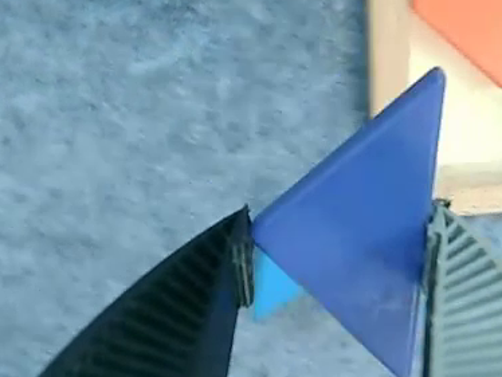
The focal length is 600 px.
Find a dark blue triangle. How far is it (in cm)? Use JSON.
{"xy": [344, 231], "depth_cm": 11.9}
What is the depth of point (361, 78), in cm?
16.5
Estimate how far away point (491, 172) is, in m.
0.169
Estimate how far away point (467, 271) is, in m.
0.105
